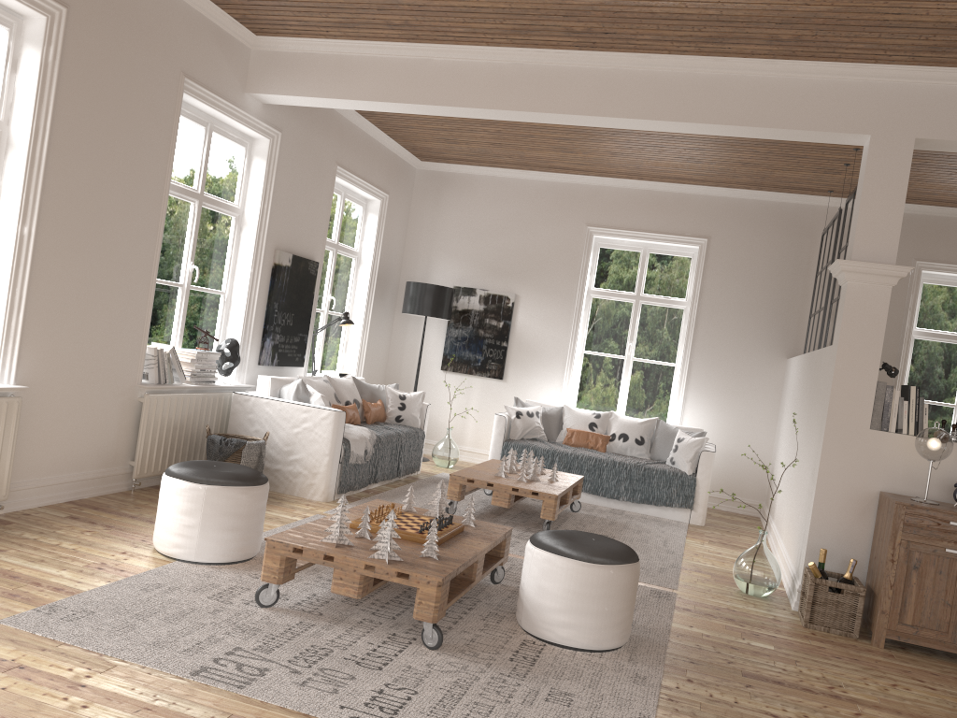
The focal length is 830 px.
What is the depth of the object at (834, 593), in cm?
441.8
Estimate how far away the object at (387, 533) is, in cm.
335.9
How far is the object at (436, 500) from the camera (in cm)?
431.6
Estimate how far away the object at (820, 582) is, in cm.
454.7
